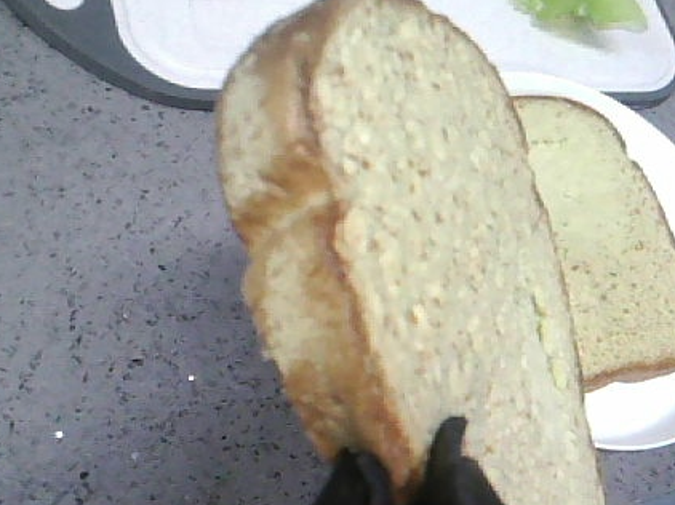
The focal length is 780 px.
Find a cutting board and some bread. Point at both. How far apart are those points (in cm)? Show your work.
Cutting board: pixel (163, 40), depth ~ 31.7 cm
Bread: pixel (647, 323), depth ~ 33.2 cm
Difference in the image plane ~ 22.9 cm
Depth difference = 33.2 - 31.7 = 1.5 cm
Total distance = sqrt(difference in the image plane**2 + depth difference**2) = sqrt(22.9**2 + 1.5**2) = 22.9 cm
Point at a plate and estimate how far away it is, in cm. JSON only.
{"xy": [650, 414], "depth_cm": 33.9}
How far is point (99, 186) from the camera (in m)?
0.290
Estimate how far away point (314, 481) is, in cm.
27.7
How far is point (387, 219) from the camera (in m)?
0.115
